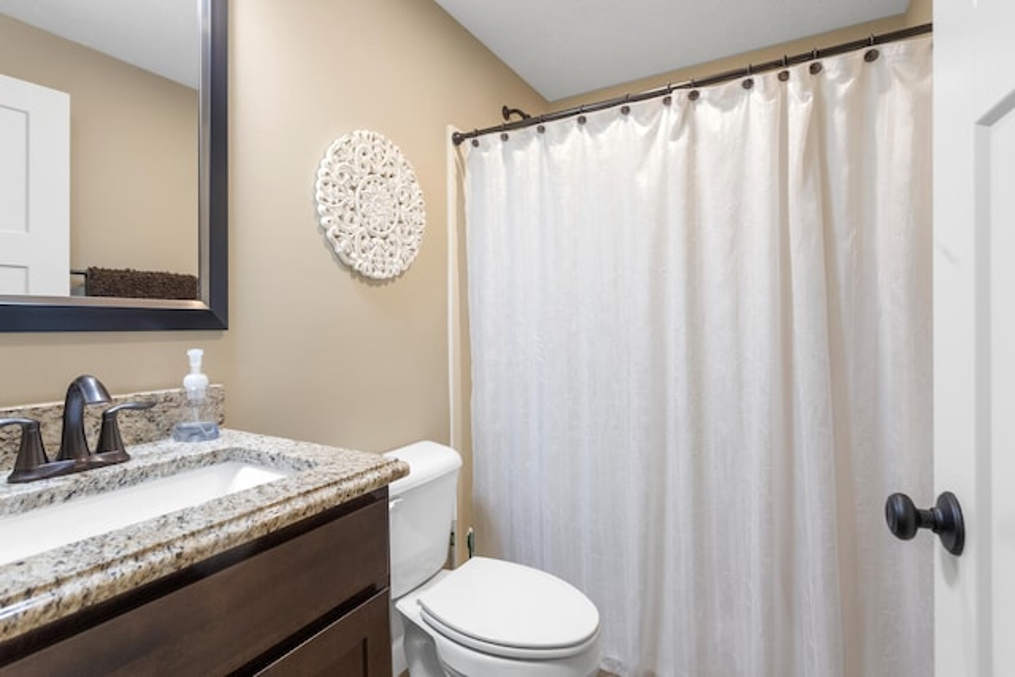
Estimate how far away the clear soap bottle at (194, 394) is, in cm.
106.4
